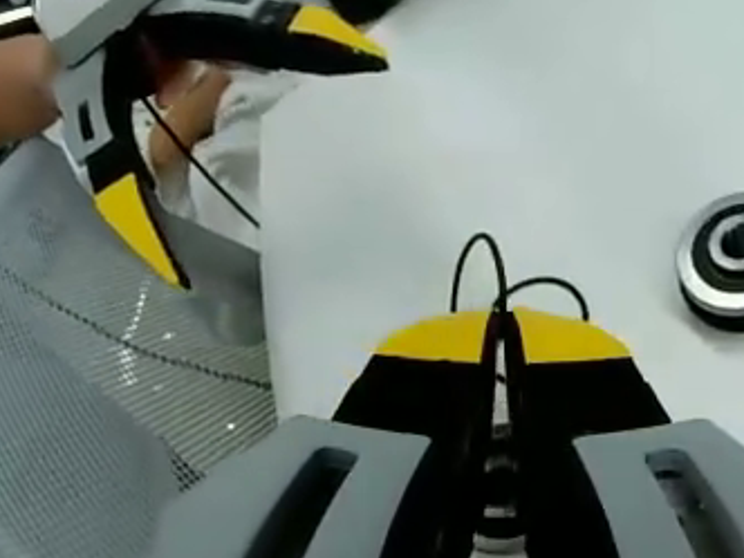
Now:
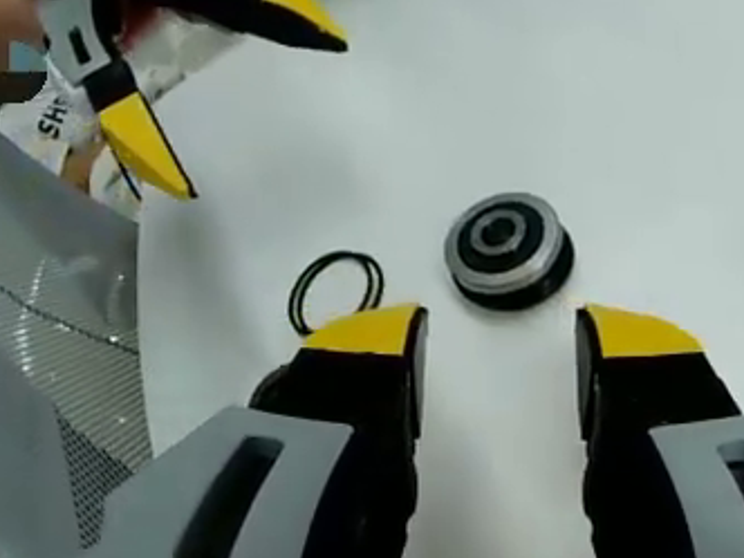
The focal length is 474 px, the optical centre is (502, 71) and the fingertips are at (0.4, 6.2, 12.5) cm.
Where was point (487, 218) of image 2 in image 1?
[726, 224]
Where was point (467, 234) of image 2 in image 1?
[703, 241]
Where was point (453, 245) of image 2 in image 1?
[686, 255]
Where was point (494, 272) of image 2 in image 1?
[733, 291]
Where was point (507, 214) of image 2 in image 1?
[740, 217]
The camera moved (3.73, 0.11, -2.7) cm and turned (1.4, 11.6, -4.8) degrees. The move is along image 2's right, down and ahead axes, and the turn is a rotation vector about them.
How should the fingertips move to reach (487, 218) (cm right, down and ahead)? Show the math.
Match in image 1: (726, 224)
Lens distortion: too large to triangulate
Estimated depth ~ 16.3 cm
Right of the camera = (x - centre x) * depth / focal length = (487 - 502) * 16.3 / 474 = -0.5 cm
Down from the camera = (y - centre y) * depth / focal length = (218 - 71) * 16.3 / 474 = 5.1 cm
Offset = (right, down, depth) - fingertips = (-0.5, 5.1, 16.3) - (0.4, 6.2, 12.5) = (-0.9, -1.1, 3.8) cm
Would closing now pinch that exact spot? no
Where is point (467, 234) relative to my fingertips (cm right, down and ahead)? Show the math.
Match in image 1: (703, 241)
Lens distortion: too large to triangulate
Estimated depth ~ 16.2 cm
Right of the camera ~ -1.2 cm
Down from the camera ~ 5.8 cm
Offset = (right, down, depth) - fingertips = (-1.2, 5.8, 16.2) - (0.4, 6.2, 12.5) = (-1.6, -0.4, 3.7) cm
Would closing now pinch that exact spot? no
